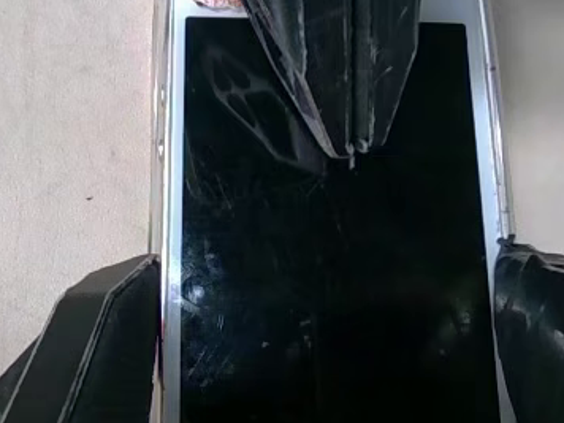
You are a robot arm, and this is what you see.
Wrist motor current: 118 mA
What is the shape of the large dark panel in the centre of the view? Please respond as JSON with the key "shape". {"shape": "rectangle"}
Tell me the distance from the viewpoint to the surface at (94, 238). (in millimeters) No need to be exact. Format: JSON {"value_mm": 110}
Would you say the surface at (73, 106) is behind the point seen at (336, 366), depth-wise, from the camera's view? Format: JSON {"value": true}
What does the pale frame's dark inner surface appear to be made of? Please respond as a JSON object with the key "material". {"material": "glass or glossy plastic"}
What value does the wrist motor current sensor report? The wrist motor current sensor reports 118 mA.
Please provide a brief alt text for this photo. Gripper above a glossy black panel
